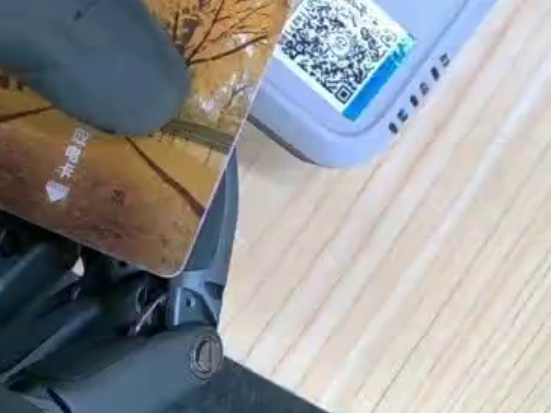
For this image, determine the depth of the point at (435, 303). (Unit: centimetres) 18.7 centimetres
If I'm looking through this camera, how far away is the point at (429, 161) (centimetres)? 17.9 centimetres
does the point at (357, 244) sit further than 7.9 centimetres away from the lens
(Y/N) Y
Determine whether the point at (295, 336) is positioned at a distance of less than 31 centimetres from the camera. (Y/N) Y
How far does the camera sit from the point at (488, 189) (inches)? 7.2 inches
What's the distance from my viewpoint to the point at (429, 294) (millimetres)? 186 millimetres
